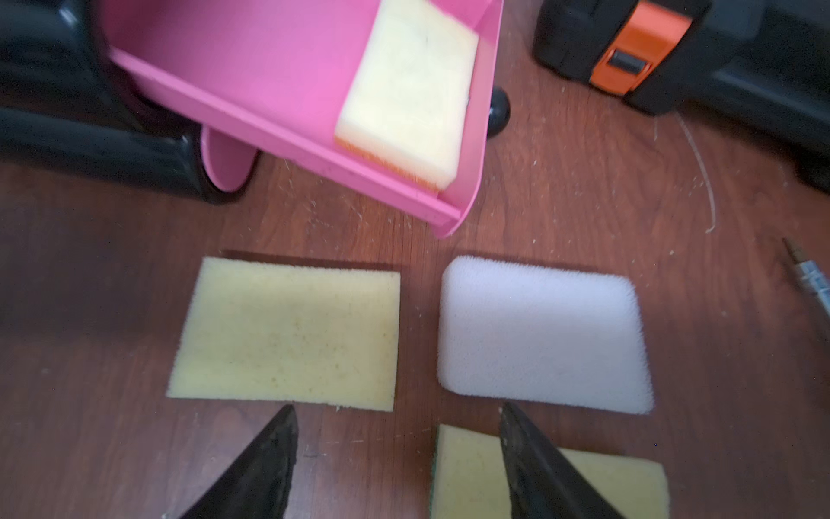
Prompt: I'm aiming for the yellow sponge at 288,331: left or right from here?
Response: left

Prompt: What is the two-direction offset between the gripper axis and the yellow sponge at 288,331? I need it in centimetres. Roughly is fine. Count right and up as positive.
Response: (-6, -2)

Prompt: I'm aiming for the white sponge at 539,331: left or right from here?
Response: right

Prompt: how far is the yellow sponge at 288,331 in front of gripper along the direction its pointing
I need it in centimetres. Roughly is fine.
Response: 7

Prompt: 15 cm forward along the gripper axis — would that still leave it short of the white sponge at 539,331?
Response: No.

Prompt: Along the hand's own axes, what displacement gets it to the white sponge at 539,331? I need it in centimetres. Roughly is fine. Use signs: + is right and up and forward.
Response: (8, -3, 7)

